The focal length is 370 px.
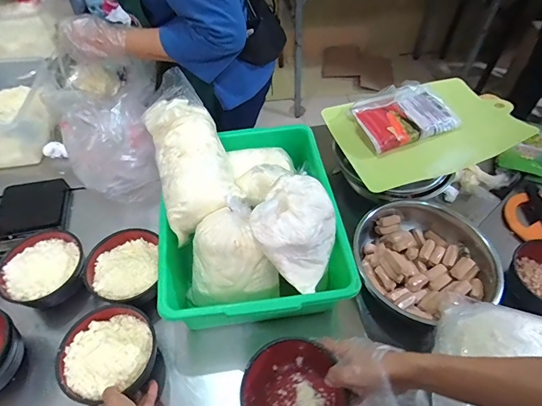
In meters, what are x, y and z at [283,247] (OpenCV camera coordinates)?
(0.017, 0.065, 0.537)

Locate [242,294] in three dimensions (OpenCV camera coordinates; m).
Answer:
(-0.046, 0.146, 0.591)

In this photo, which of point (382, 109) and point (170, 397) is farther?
point (382, 109)

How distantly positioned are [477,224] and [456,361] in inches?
20.69

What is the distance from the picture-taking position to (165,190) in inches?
25.00

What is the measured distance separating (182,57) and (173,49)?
0.024 meters

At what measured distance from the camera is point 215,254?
0.575m

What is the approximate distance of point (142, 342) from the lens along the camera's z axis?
0.583 meters

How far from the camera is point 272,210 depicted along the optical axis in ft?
1.769

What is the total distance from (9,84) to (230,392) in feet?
3.269

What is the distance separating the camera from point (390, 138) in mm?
695

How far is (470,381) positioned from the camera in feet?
1.271

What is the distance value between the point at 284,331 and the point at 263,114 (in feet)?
5.677

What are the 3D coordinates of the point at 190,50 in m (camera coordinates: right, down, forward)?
(-0.167, -0.317, 0.771)

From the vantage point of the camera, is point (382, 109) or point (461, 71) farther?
point (461, 71)

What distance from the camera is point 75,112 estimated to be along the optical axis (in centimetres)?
76.9

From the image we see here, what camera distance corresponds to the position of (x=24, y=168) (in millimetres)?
873

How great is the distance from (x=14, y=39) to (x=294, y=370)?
110.8 centimetres

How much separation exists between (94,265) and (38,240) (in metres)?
0.135

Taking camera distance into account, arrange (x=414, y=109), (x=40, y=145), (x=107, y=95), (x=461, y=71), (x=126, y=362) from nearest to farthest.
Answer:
(x=126, y=362) < (x=414, y=109) < (x=40, y=145) < (x=107, y=95) < (x=461, y=71)

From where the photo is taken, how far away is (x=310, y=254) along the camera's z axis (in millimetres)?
564

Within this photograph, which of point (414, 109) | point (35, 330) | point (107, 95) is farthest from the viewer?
point (107, 95)

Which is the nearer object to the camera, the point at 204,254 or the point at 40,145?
the point at 204,254
